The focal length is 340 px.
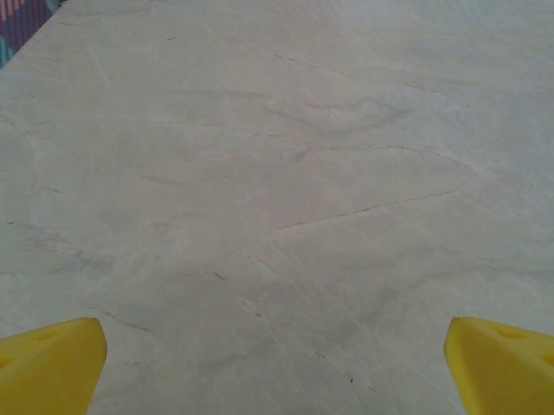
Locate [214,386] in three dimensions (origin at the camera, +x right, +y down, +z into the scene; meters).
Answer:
(-0.024, 0.073, 0.140)

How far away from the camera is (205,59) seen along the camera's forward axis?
10.76 inches

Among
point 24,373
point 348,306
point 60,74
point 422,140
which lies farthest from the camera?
point 60,74

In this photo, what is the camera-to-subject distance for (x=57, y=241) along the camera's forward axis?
18.3 cm

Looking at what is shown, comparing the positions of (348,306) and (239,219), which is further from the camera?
(239,219)

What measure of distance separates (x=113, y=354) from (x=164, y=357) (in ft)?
0.076

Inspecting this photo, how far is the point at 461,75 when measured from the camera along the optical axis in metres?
0.245

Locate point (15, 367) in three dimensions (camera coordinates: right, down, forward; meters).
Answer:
(-0.052, 0.032, 0.068)

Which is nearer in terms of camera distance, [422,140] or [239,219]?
[239,219]

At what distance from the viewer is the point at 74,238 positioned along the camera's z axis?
18.4cm

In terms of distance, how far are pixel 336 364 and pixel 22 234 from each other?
0.179 m

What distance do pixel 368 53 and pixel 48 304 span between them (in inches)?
10.68

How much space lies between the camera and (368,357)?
0.468 feet

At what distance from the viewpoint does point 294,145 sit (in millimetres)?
214

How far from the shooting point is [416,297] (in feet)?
0.511

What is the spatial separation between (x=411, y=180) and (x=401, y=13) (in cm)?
19.2

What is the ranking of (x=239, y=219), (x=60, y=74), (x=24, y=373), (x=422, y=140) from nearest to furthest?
(x=24, y=373)
(x=239, y=219)
(x=422, y=140)
(x=60, y=74)

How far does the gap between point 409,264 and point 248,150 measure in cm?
11.5

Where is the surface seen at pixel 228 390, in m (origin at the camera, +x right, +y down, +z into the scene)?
(-0.018, 0.075, 0.138)

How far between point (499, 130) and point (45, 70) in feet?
1.127

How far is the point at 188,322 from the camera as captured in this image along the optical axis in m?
0.155

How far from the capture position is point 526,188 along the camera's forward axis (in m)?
0.187

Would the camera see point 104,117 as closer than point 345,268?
No
